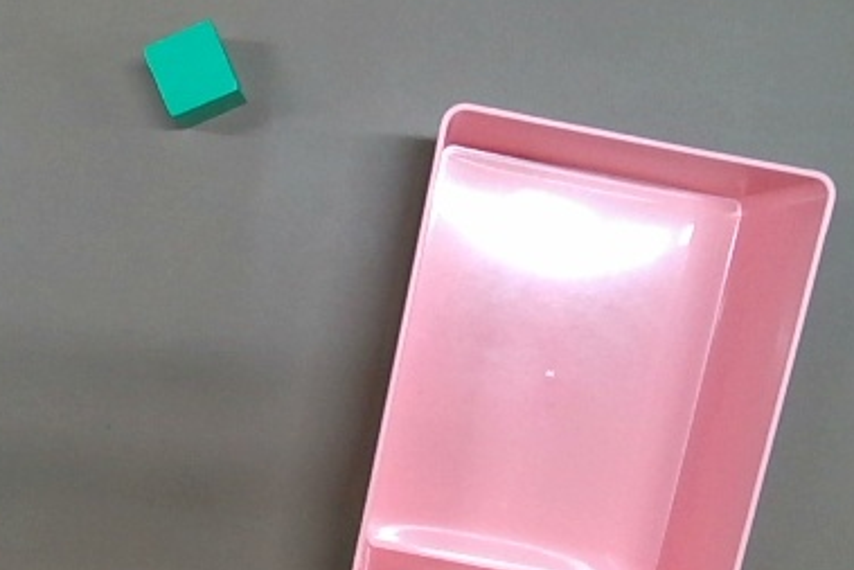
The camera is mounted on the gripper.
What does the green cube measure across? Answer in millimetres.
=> 50
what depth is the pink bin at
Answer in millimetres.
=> 624
